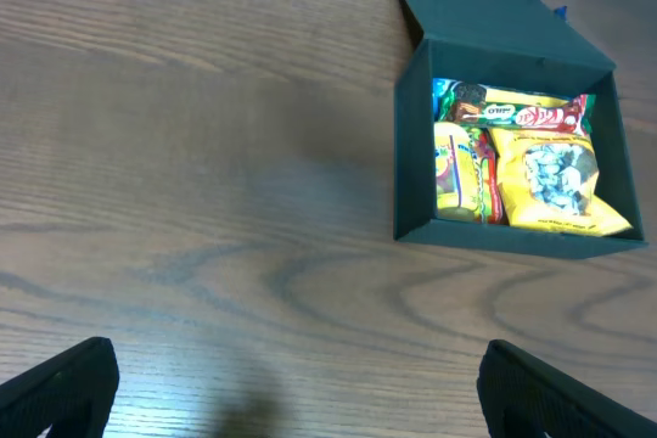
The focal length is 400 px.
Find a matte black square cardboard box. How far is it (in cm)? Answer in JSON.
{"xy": [499, 43], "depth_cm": 38.8}
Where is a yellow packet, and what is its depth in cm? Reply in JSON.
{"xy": [548, 164], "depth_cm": 36.9}
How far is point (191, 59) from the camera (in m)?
0.421
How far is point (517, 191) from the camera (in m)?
0.366
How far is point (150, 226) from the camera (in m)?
0.366
